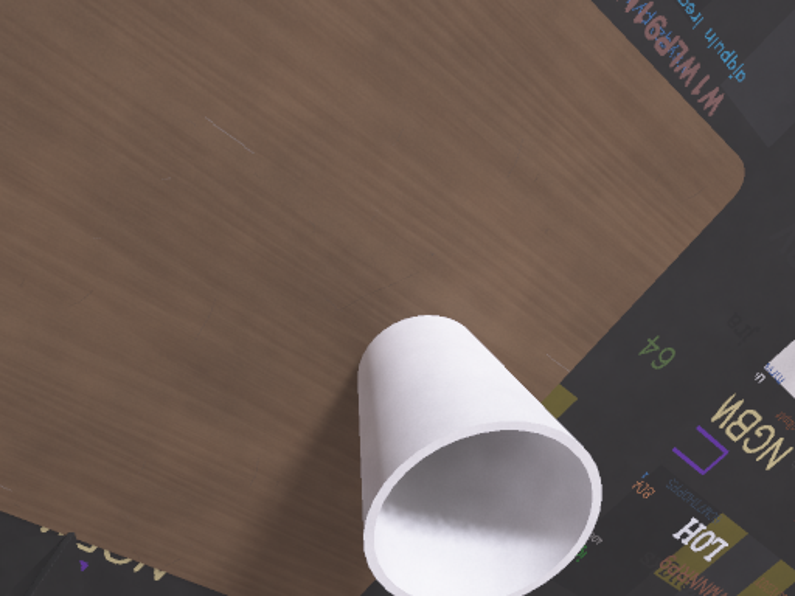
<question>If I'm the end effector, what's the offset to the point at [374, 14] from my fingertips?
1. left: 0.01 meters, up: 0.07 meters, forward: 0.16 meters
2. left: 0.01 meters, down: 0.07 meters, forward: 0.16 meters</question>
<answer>1.</answer>
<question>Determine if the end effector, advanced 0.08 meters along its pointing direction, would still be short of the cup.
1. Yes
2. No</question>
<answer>1.</answer>
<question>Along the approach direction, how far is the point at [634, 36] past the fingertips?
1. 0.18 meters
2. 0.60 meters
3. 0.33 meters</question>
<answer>1.</answer>
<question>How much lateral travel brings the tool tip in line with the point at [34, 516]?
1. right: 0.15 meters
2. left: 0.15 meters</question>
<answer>2.</answer>
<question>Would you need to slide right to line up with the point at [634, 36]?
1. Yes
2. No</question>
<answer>1.</answer>
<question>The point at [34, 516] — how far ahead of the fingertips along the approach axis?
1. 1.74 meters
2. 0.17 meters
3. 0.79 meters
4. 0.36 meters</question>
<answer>2.</answer>
